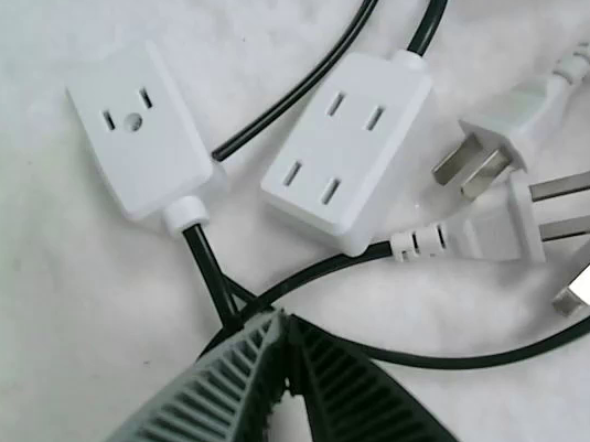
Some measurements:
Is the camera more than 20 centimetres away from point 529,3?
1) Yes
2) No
2)

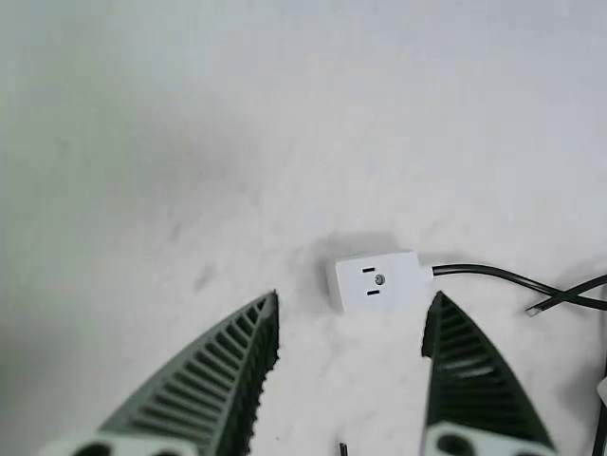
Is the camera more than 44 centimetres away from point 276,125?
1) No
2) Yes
1)

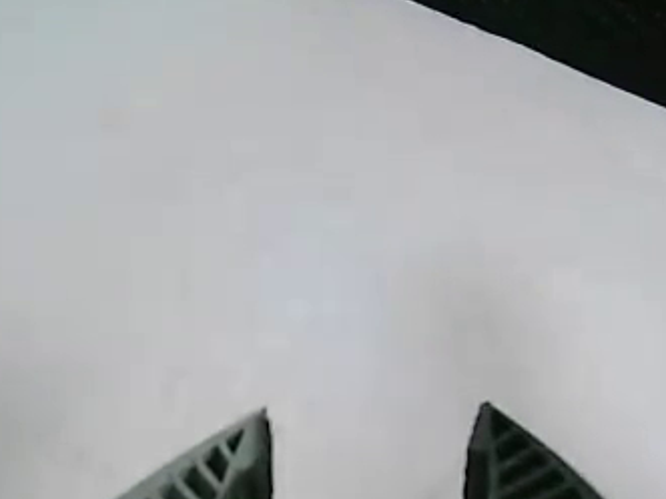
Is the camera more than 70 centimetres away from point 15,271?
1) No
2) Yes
1)

